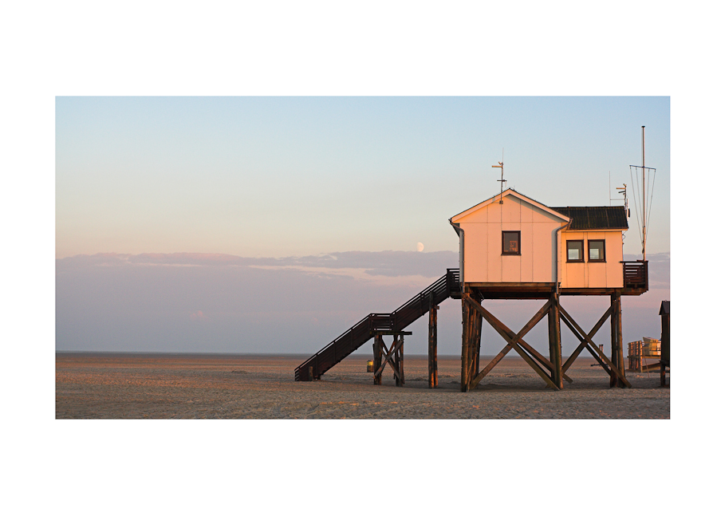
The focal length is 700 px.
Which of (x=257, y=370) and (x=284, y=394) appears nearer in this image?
(x=284, y=394)

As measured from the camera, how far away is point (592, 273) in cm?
2860

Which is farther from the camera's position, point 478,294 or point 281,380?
point 281,380

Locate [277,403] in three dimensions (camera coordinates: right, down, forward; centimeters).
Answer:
(-254, 450, 2288)

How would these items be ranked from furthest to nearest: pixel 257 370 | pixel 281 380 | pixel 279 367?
1. pixel 279 367
2. pixel 257 370
3. pixel 281 380

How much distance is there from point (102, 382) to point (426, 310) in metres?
16.7

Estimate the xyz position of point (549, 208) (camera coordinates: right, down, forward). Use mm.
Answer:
(7562, -2231, 26989)

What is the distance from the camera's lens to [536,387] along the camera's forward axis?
3352 cm

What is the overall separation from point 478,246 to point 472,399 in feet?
21.1

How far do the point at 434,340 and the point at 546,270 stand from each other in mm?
6818

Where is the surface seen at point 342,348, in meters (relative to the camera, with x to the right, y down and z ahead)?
(-0.58, 4.02, 34.10)

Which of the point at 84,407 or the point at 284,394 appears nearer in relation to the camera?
the point at 84,407

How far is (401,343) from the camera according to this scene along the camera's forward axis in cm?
3413

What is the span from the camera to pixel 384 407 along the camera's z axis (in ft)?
70.6

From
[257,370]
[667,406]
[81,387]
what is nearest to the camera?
[667,406]

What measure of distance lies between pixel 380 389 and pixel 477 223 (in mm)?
8540

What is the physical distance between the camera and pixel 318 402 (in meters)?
22.9

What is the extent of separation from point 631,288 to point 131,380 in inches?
1005

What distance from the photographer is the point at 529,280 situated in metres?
27.2

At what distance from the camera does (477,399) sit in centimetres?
2420

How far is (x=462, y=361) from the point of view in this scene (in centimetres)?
2882

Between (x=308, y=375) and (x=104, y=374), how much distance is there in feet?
54.1

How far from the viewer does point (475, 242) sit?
27.3 metres
